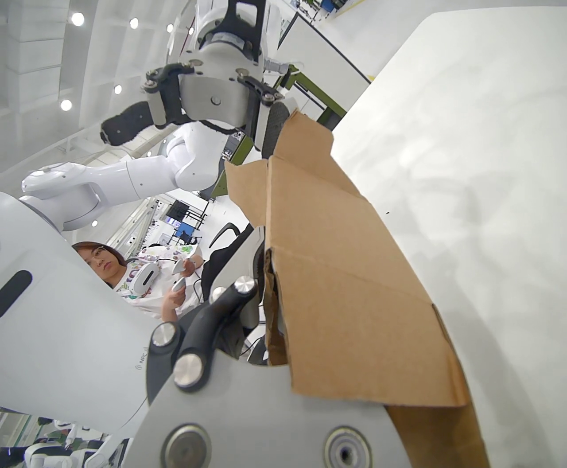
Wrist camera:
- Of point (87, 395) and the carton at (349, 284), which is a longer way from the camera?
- point (87, 395)
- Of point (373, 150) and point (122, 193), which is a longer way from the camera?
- point (122, 193)
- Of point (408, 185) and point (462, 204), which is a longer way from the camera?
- point (408, 185)
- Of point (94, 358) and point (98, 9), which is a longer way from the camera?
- point (98, 9)
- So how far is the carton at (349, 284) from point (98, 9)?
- roughly 603.8 cm
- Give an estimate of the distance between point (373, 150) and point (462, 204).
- roughly 20.7 cm
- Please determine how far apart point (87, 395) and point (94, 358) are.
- roughly 5.5 cm
